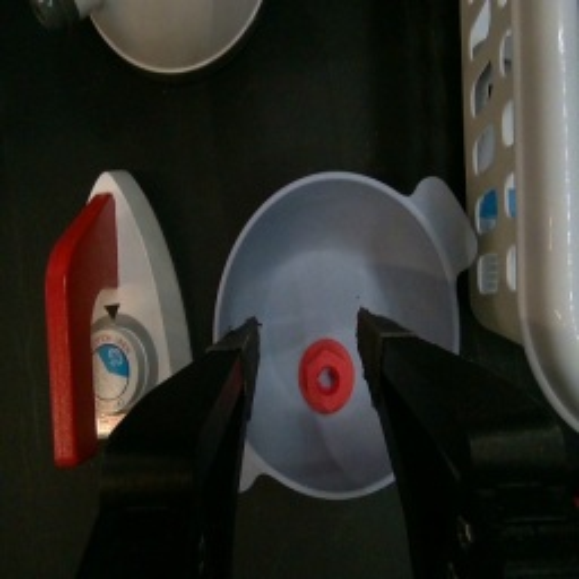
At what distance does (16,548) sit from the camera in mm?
234

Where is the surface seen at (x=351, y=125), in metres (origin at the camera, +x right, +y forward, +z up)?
(0.044, 0.249, 0.087)

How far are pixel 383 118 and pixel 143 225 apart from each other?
0.564ft

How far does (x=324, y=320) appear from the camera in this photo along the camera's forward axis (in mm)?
234

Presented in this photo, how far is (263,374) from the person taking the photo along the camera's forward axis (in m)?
0.231

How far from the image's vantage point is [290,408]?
0.228m

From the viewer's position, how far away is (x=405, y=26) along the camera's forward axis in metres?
0.255

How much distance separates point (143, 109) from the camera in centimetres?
25.6

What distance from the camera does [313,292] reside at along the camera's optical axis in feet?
0.774

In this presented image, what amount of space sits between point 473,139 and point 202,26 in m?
0.196

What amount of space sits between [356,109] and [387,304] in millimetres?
106

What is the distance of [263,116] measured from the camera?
252 mm

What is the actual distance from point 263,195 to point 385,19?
0.132m

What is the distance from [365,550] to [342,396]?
0.074 metres

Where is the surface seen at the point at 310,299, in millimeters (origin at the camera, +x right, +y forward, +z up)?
(14, 236, -5)

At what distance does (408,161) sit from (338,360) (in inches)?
4.49

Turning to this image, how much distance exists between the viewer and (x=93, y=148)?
0.255m

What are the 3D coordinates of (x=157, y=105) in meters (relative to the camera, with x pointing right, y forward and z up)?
(-0.096, 0.256, 0.101)
